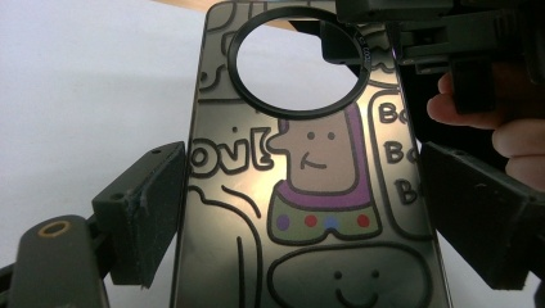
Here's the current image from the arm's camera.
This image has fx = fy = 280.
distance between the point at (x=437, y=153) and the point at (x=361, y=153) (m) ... 0.025
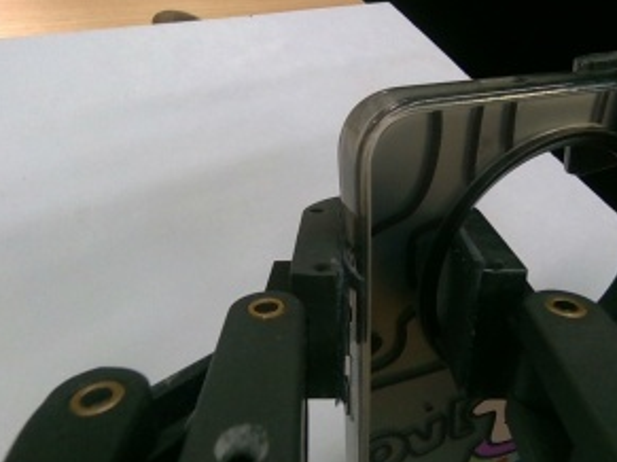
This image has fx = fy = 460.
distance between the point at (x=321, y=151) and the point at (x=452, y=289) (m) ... 0.250
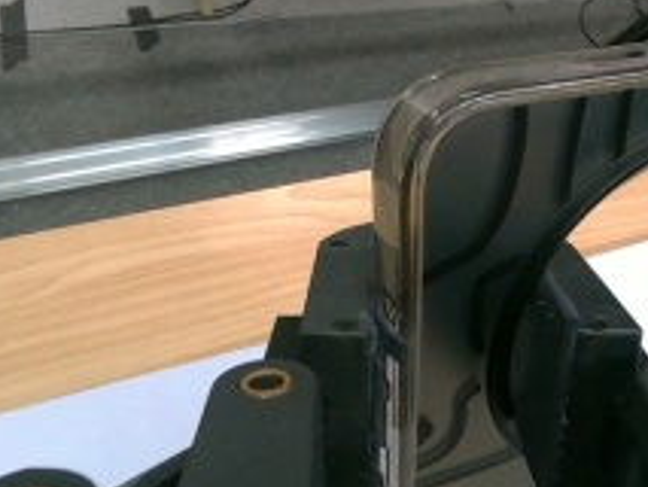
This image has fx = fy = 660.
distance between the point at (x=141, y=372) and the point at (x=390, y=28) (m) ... 1.423
